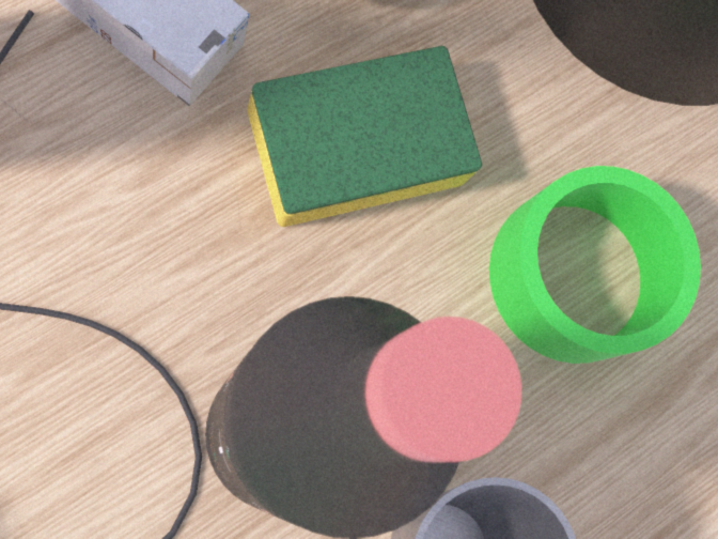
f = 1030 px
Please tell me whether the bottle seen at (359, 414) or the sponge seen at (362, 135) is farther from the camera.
sponge

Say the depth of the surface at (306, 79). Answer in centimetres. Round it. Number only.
50

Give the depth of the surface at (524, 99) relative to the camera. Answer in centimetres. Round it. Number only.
56

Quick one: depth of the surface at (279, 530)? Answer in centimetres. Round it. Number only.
49

